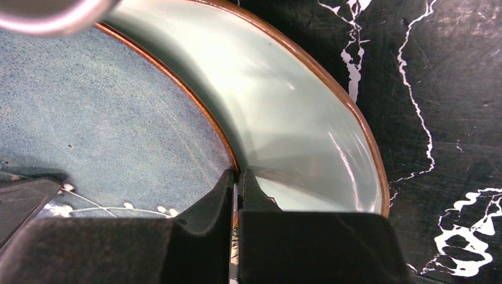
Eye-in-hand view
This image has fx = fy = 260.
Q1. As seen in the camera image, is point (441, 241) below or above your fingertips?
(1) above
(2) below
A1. 2

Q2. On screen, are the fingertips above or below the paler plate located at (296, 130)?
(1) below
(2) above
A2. 1

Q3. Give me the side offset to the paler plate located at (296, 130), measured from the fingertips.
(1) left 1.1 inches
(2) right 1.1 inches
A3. 2

